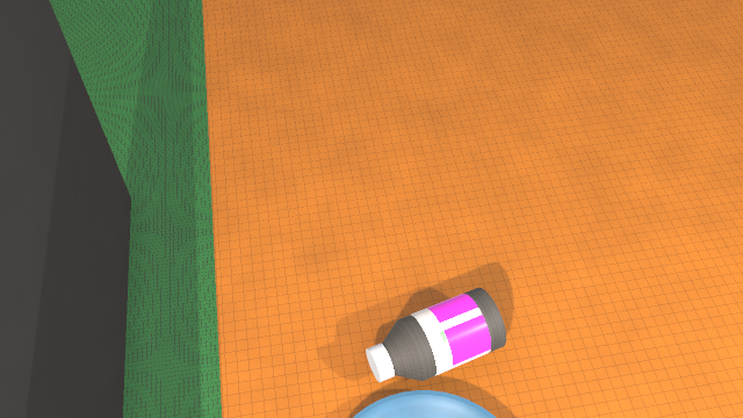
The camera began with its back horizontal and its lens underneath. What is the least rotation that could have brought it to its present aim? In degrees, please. 38
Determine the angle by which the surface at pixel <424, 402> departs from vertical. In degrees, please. 52
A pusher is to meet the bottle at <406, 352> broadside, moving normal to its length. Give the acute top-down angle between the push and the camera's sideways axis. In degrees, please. 67
